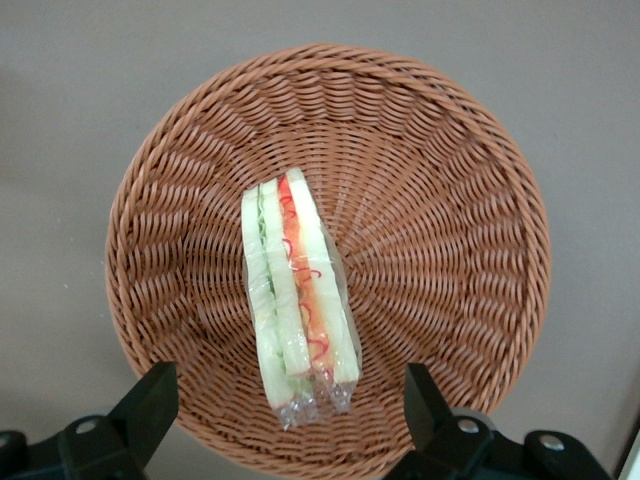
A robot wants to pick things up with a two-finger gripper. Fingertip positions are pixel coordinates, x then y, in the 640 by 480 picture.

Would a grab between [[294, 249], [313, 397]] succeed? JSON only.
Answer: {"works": false, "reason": "slips"}

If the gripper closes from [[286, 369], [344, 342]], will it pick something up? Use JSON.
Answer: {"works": false, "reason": "too_narrow"}

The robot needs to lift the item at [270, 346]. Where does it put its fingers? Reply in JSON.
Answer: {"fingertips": [[232, 348], [378, 300]]}

